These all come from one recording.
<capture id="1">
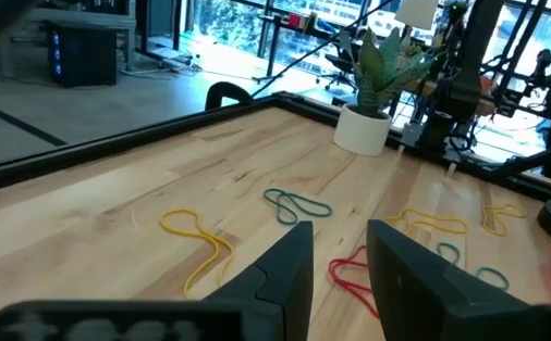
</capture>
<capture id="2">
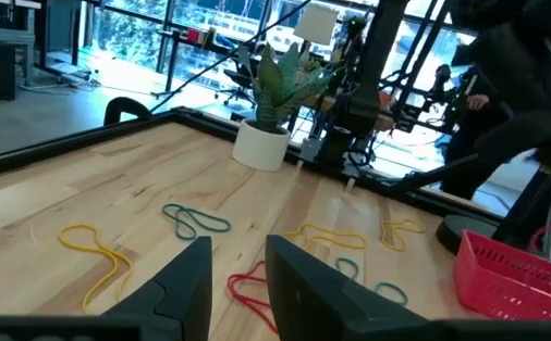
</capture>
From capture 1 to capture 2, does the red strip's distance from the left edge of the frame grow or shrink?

shrink

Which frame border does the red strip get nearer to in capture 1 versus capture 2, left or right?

right

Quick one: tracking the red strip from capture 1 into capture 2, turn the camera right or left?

left

